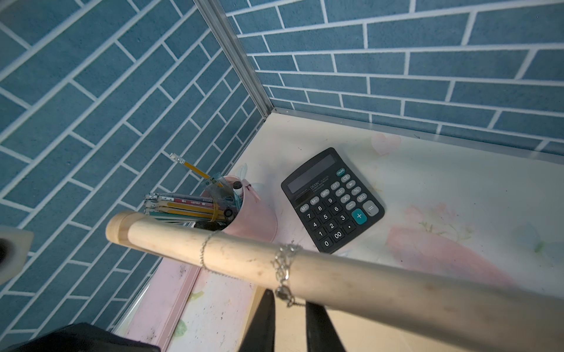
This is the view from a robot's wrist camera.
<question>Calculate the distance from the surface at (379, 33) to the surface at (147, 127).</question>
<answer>~436 mm</answer>
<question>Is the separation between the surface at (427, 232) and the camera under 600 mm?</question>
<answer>yes</answer>
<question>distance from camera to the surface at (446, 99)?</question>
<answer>307 mm, roughly.</answer>
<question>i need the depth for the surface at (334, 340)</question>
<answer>The camera is 64 mm from the surface at (334, 340).</answer>
